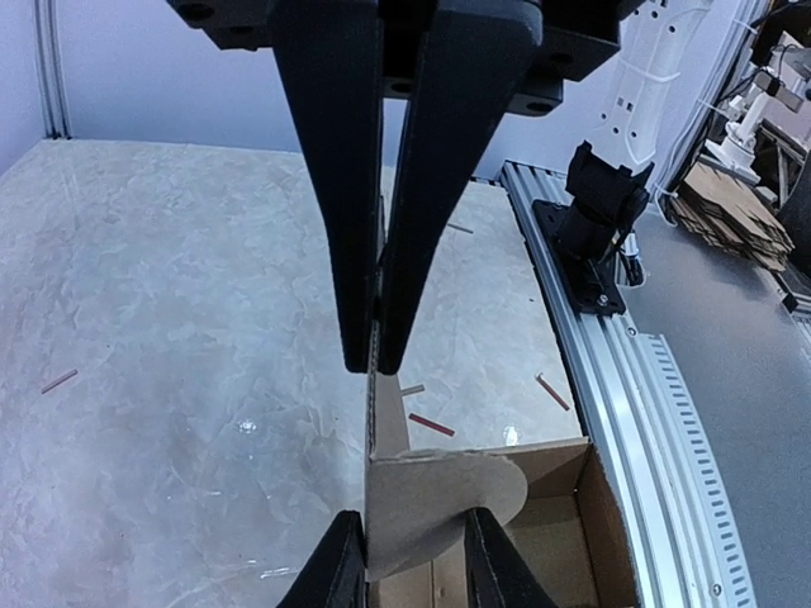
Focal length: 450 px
<question>Lateral shift needed to align the end effector with the thin stick at pixel [66, 376]?</question>
<answer>left: 26.4 cm</answer>
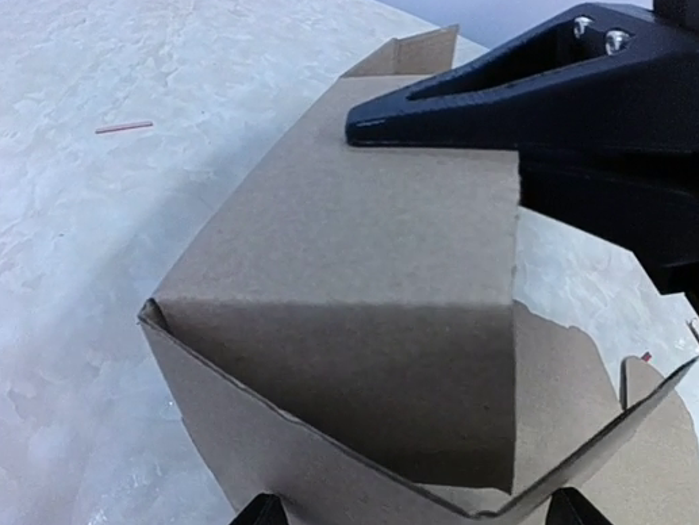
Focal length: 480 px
<question>Lateral shift needed to align the end effector with the paper box at pixel [358, 372]?</question>
<answer>left: 0.9 cm</answer>
